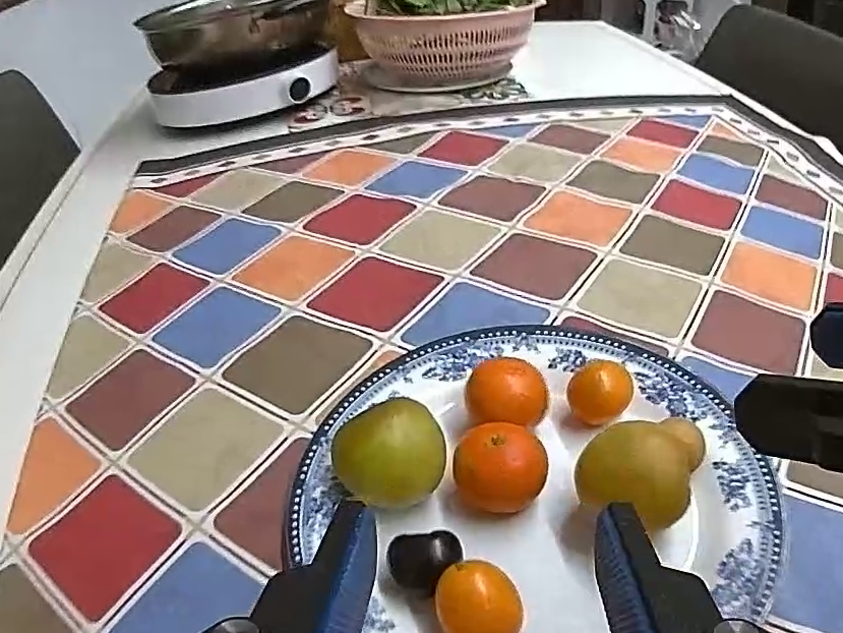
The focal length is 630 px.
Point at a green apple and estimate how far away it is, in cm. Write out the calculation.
Pixel: (388, 453)
Endpoints: (344, 488), (439, 424)
Size in the image = √((439 − 344)² + (488 − 424)²) = 115 px
Physical size ≈ 4.8 cm
Distance = focal length × physical size / size in the image = 630 × 4.8 / 115 = 26.3 cm
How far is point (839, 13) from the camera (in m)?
1.608
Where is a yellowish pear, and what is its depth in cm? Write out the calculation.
Pixel: (636, 473)
Endpoints: (581, 451), (690, 492)
Size in the image = √((690 − 581)² + (492 − 451)²) = 116 px
Physical size ≈ 4.7 cm
Distance = focal length × physical size / size in the image = 630 × 4.7 / 116 = 25.5 cm
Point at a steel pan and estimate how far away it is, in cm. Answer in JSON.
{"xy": [239, 25], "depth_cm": 57.8}
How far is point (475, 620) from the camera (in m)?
0.204
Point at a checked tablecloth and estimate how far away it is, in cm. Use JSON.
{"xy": [473, 239], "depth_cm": 44.4}
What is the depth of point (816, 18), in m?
1.559
